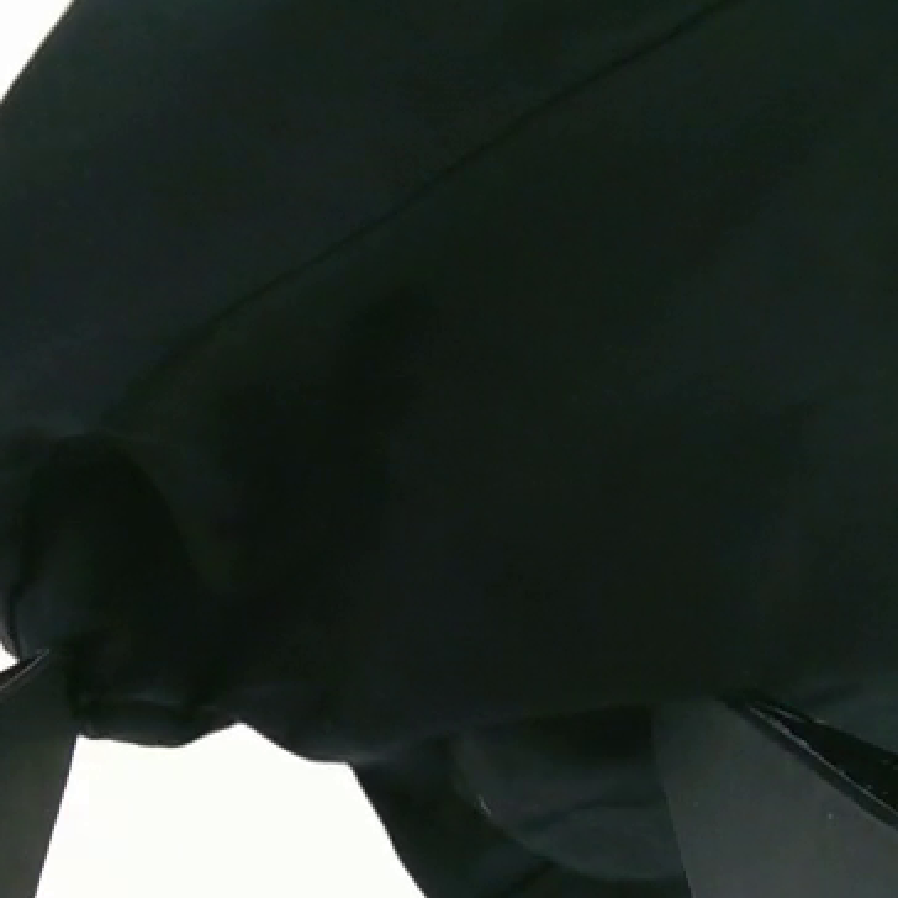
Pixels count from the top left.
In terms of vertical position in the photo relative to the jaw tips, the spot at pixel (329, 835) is further down.
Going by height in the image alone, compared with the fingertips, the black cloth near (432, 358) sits higher.
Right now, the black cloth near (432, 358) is 5.5cm from the gripper tips.
